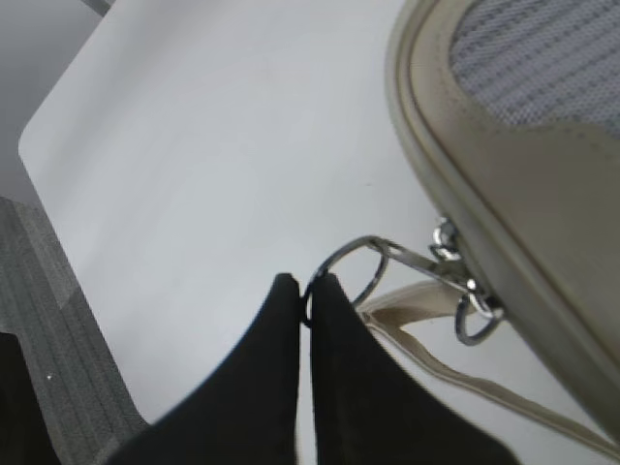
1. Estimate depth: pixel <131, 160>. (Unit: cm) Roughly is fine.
The camera is 34 cm from pixel <131, 160>.
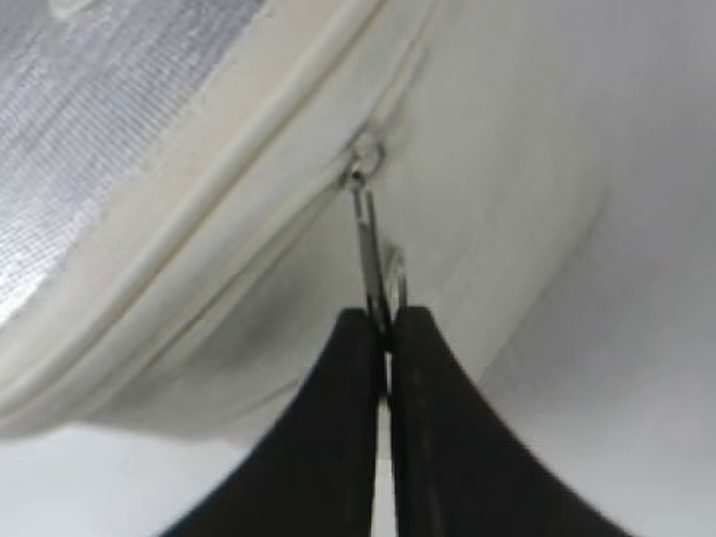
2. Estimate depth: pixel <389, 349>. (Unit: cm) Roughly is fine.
The camera is 11 cm from pixel <389, 349>.
